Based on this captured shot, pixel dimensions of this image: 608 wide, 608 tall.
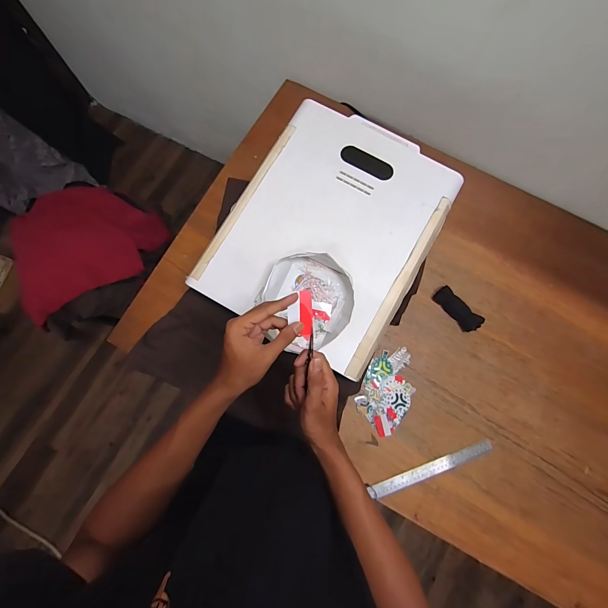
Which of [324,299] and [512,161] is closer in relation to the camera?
[324,299]

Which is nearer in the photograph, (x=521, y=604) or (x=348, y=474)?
(x=348, y=474)

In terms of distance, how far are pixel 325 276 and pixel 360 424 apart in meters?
0.376

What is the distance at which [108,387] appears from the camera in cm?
149.1

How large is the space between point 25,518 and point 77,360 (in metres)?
0.717

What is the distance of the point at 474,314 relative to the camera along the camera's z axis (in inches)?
30.06

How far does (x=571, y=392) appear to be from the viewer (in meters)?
0.766

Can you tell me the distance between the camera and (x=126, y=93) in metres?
1.721

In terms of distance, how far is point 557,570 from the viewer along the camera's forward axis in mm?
709

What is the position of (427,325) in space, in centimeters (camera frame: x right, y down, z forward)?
(31.6, 5.6, 78.7)

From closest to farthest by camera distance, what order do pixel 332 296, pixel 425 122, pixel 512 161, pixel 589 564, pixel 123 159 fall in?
pixel 332 296 < pixel 589 564 < pixel 512 161 < pixel 425 122 < pixel 123 159

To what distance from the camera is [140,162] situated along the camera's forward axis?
180.2 centimetres

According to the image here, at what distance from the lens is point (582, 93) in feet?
2.614

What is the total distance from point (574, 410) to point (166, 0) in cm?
195.4

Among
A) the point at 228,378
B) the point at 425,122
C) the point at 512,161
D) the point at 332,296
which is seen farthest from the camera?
the point at 425,122

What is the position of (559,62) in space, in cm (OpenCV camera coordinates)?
(64.9, -61.3, 77.7)

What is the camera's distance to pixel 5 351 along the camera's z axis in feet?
4.941

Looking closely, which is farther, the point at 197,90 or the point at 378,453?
the point at 197,90

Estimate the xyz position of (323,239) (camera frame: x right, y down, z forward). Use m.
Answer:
(0.042, -0.137, 0.646)

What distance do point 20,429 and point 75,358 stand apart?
409 millimetres

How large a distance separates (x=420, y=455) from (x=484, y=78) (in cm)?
107.7

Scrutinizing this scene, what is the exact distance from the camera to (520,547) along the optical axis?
0.706 metres

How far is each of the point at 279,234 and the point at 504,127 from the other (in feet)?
2.666
